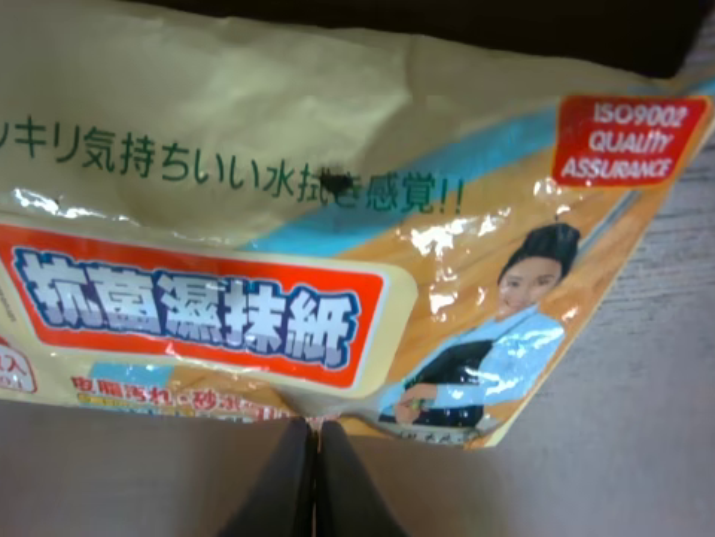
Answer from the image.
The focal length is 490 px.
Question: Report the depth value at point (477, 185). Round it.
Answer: It's 0.09 metres away.

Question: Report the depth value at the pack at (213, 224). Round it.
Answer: It's 0.09 metres away.

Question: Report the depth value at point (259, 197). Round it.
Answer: It's 0.09 metres away.

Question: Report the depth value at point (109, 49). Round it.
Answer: It's 0.08 metres away.

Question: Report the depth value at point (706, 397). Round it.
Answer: It's 0.19 metres away.

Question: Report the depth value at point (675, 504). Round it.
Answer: It's 0.24 metres away.

